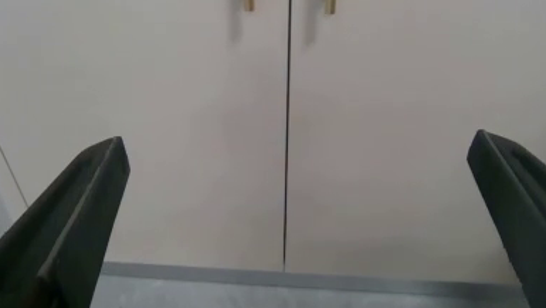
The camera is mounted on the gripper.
Measured from the camera, the spot at (376, 46) is 50 cm away.
Looking at the spot at (246, 277) and the double cabinet doors near (282, 66), the one further back is the spot at (246, 277).
Of the spot at (162, 176) and the spot at (341, 22), the more distant from the viewpoint is the spot at (162, 176).
